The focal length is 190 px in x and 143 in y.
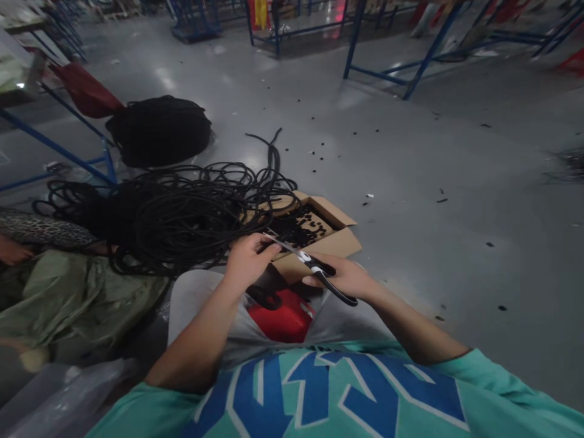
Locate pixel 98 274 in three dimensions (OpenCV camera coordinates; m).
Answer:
(-0.937, 0.357, 0.846)

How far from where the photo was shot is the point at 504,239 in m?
1.134

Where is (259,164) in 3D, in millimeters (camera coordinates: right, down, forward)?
(-241, -529, 1409)

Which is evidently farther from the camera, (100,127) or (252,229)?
(100,127)

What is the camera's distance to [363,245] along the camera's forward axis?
107.2cm

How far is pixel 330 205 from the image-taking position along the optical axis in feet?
3.555

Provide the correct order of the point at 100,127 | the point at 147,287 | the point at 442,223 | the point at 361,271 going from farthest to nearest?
the point at 100,127
the point at 442,223
the point at 147,287
the point at 361,271

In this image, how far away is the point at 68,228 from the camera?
0.775m

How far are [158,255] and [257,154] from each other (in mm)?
1135

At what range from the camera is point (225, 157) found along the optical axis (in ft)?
4.782

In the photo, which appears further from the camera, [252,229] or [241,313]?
[252,229]

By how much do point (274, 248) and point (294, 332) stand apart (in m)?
0.307

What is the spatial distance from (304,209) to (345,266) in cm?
84.4

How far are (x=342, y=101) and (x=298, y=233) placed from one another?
6.147 feet

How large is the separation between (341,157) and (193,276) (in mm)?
1414

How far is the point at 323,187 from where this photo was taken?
1.306m

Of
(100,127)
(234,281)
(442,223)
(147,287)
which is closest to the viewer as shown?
(234,281)

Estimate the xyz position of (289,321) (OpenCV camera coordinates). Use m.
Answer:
(-0.007, 0.317, 0.447)

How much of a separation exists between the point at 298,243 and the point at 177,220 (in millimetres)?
626

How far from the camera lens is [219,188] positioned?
1.245 metres

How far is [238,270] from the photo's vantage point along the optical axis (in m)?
0.256

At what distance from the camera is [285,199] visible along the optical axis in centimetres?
110.1

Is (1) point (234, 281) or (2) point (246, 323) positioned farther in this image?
(2) point (246, 323)
